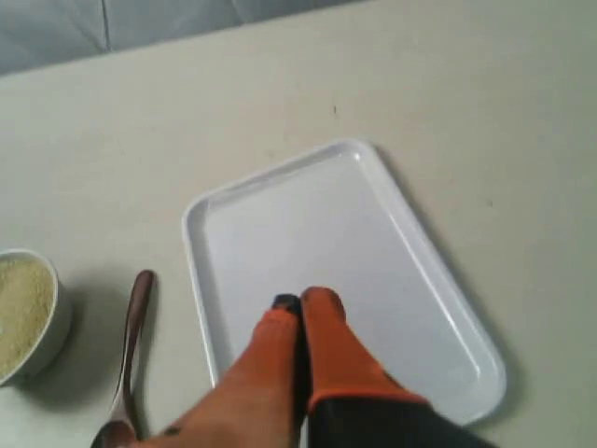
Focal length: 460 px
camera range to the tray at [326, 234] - 0.406 metres.
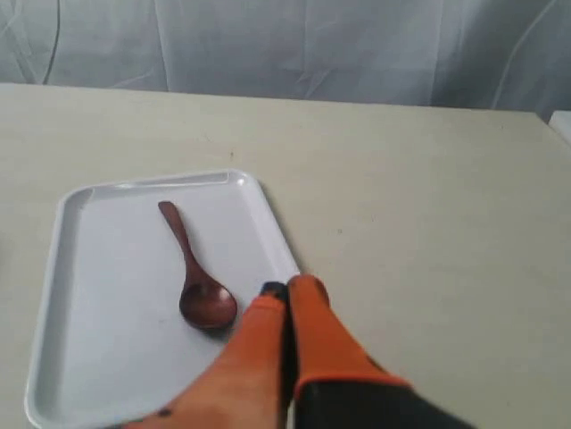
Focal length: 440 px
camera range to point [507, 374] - 0.319 metres.
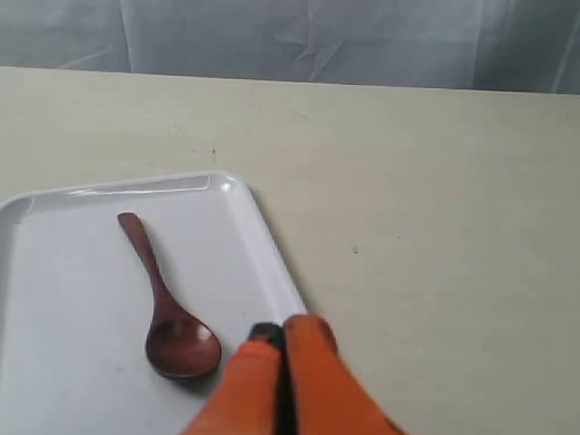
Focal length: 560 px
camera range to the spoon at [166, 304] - 0.353 metres.
